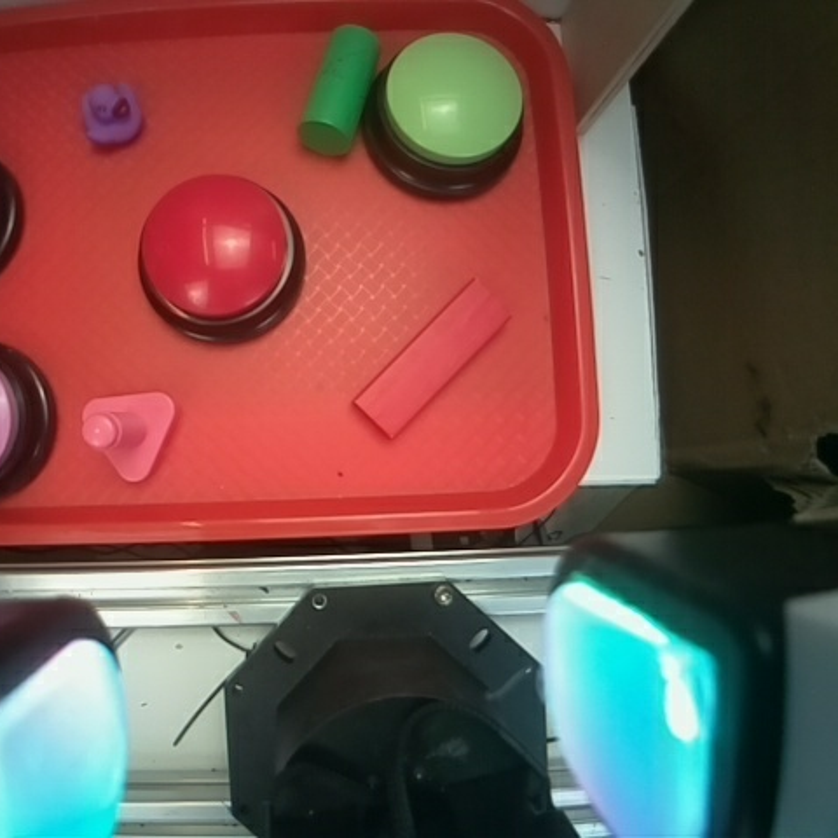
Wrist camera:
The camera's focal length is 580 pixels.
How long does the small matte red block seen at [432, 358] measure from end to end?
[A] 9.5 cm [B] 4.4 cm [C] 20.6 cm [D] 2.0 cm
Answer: A
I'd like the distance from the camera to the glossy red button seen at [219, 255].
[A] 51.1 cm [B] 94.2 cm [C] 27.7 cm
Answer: C
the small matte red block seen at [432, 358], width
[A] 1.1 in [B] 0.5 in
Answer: A
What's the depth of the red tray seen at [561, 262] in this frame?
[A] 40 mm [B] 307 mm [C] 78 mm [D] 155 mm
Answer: B
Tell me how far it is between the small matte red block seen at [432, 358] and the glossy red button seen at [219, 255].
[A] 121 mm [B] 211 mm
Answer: A
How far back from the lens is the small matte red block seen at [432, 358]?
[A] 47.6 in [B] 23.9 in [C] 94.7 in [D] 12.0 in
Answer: D
